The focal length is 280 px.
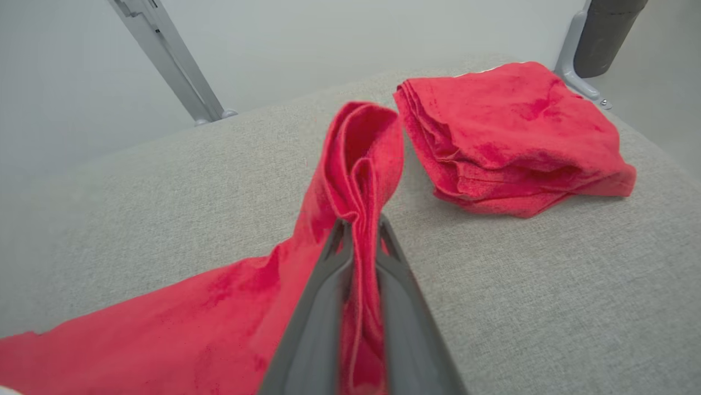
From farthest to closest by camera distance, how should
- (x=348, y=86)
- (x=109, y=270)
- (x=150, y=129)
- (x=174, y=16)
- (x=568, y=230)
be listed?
(x=150, y=129), (x=174, y=16), (x=348, y=86), (x=109, y=270), (x=568, y=230)

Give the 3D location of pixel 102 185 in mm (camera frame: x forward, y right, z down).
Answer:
(322, -299, -14)

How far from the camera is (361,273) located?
82mm

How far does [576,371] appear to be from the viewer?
0.144m

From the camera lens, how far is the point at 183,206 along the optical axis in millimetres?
265

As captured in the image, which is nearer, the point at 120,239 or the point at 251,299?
the point at 251,299

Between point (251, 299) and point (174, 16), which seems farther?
point (174, 16)

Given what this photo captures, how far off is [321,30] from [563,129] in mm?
538

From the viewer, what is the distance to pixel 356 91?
36.4 centimetres

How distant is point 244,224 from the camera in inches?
9.35

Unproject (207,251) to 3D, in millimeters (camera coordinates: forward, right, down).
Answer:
(226, -118, 44)

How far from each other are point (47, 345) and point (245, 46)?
0.577m

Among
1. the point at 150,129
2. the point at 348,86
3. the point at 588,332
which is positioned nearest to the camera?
the point at 588,332

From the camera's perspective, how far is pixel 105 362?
0.169 meters

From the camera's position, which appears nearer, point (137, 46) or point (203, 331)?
point (203, 331)

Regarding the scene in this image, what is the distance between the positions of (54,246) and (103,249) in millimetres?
73

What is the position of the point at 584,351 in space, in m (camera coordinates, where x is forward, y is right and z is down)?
(0.148, 0.131, 0.087)

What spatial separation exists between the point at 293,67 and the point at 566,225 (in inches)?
23.92

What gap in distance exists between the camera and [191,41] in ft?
1.776

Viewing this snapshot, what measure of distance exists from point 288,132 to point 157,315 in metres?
0.214

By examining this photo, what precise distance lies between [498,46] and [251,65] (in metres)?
0.624

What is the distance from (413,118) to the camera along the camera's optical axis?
0.221 metres

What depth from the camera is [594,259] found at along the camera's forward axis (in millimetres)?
177
